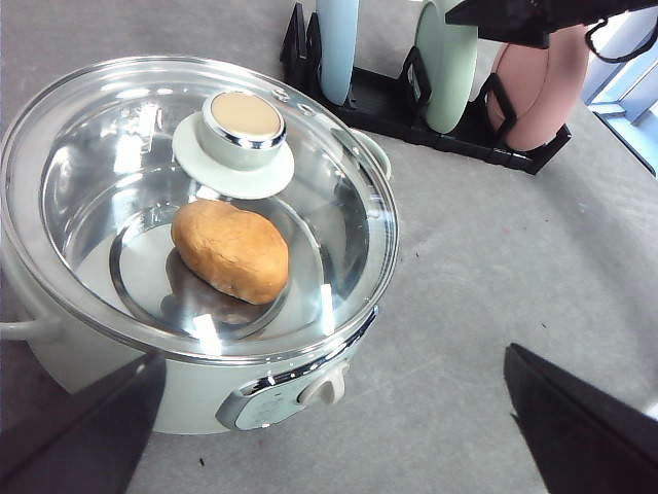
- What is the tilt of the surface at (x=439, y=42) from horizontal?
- around 67 degrees
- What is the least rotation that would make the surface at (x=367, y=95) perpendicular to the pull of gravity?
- around 1 degree
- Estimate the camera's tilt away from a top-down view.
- around 42 degrees
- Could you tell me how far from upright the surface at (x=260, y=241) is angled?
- around 79 degrees
